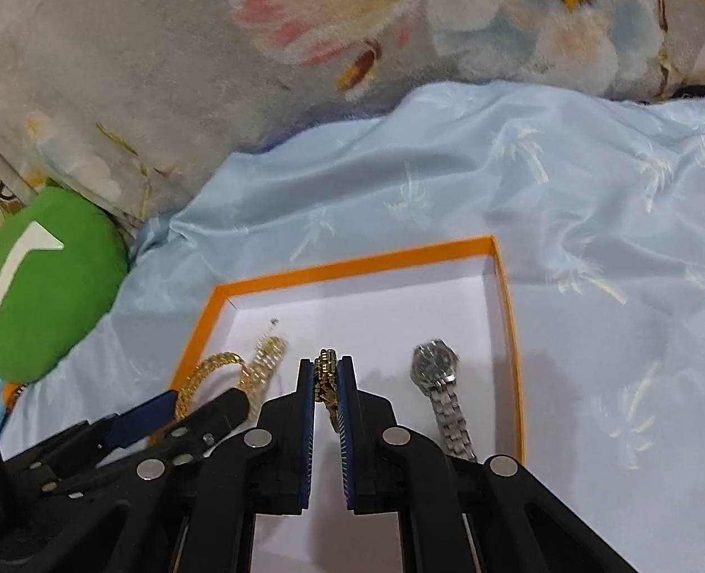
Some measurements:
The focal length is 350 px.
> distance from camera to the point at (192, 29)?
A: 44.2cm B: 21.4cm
B: 21.4cm
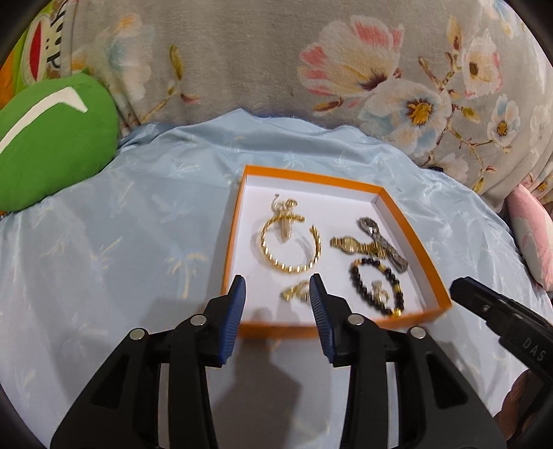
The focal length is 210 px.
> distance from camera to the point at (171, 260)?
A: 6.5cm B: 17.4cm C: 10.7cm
B: 17.4cm
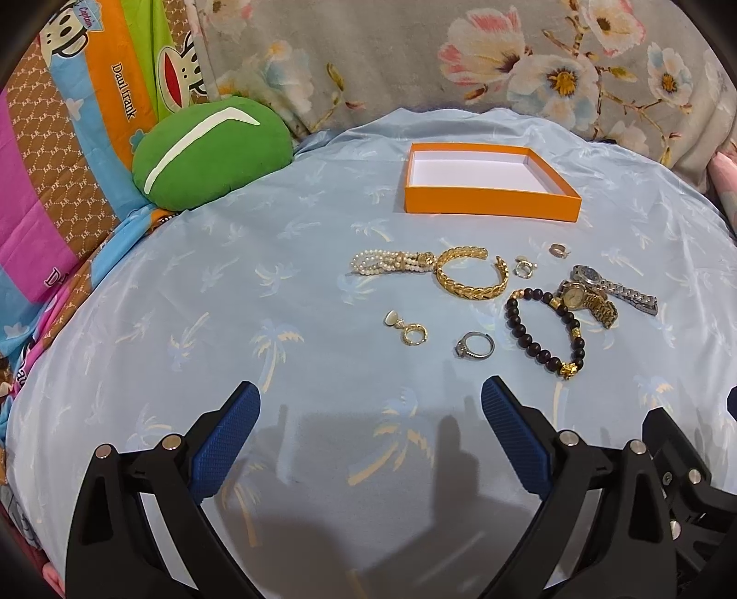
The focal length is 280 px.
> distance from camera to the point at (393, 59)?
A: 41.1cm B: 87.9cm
A: 41.1cm
